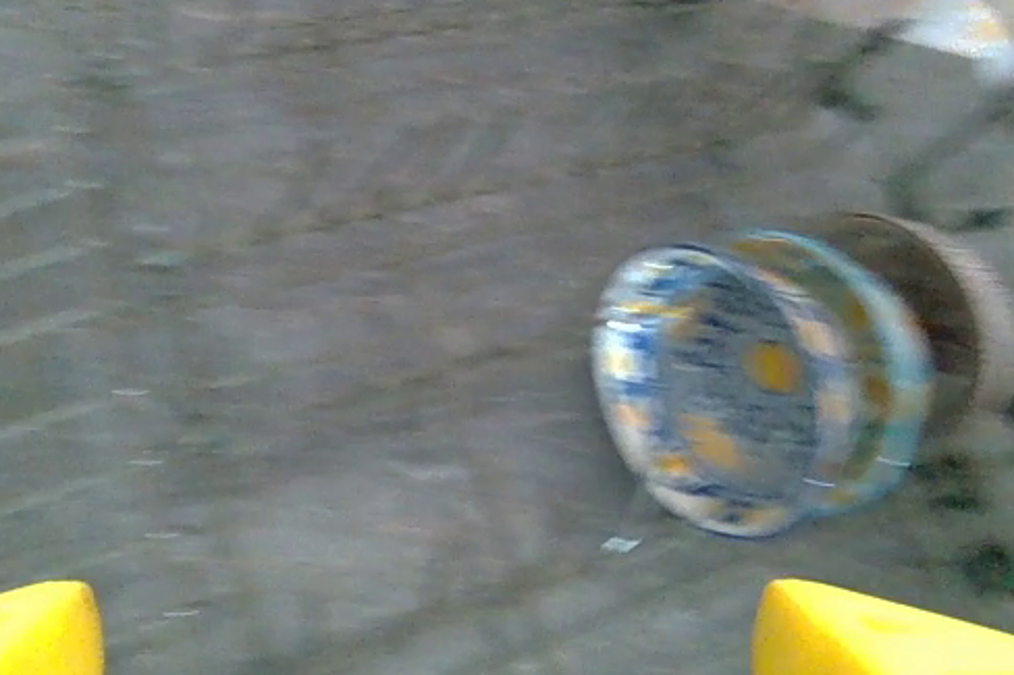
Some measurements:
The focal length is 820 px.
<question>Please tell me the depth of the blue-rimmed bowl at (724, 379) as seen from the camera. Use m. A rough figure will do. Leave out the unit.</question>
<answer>0.37</answer>
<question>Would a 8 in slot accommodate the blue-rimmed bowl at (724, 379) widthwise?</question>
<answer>Yes.</answer>
